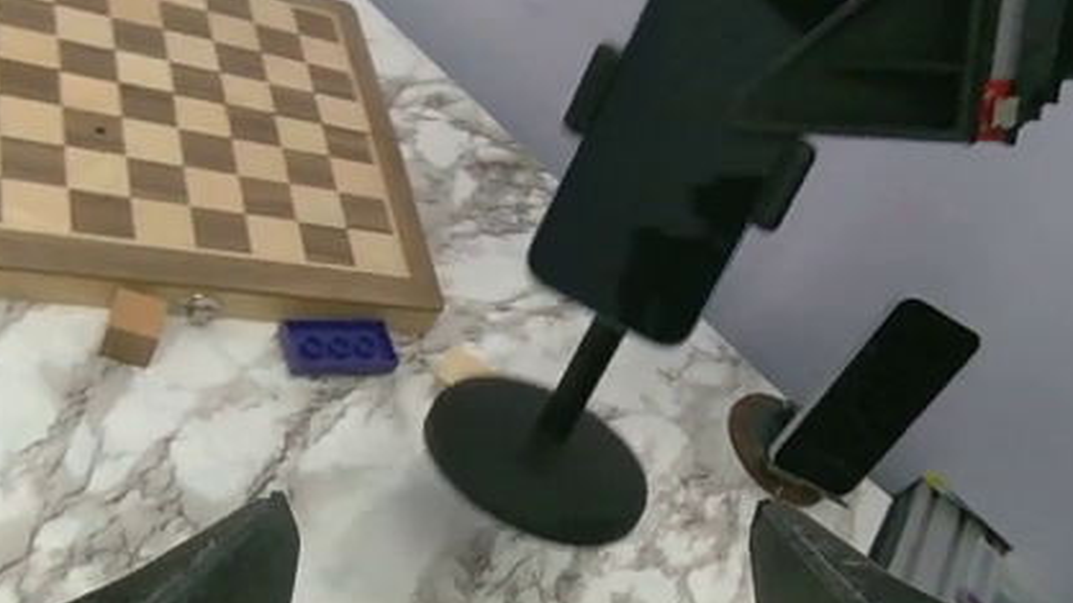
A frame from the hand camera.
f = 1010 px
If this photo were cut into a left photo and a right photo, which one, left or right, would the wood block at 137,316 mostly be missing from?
Right
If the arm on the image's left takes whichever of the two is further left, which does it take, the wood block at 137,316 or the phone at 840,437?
The wood block
